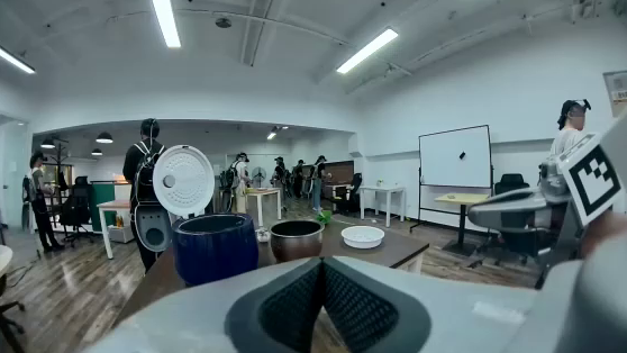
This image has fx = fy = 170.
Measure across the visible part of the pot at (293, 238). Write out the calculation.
Actual size ≈ 18.8 cm
Edge pixels: (271, 241), (321, 241)
Size in the image = 321 - 271 = 50 px
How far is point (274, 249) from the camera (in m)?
0.598
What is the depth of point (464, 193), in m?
2.078
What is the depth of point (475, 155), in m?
1.945
